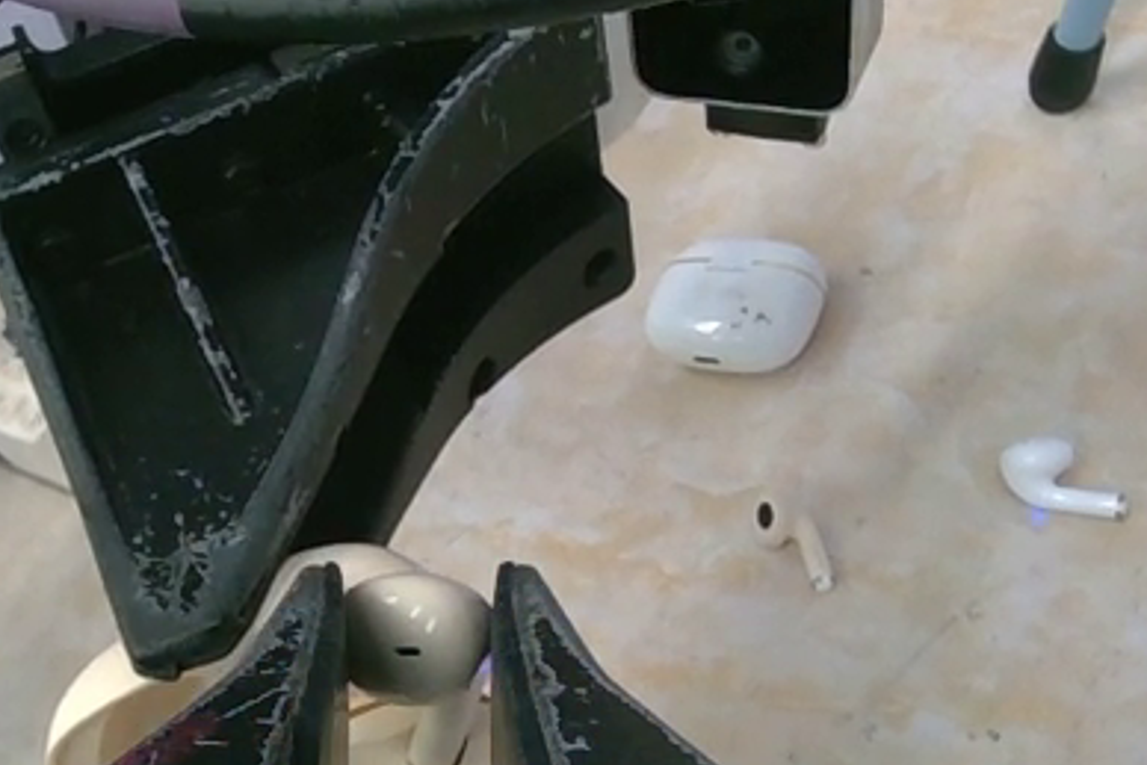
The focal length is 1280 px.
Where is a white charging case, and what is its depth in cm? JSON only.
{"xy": [737, 296], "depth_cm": 38.8}
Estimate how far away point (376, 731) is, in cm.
14.8
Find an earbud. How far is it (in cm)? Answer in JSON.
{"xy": [781, 524], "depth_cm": 34.7}
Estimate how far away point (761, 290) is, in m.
0.386
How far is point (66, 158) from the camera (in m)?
0.188
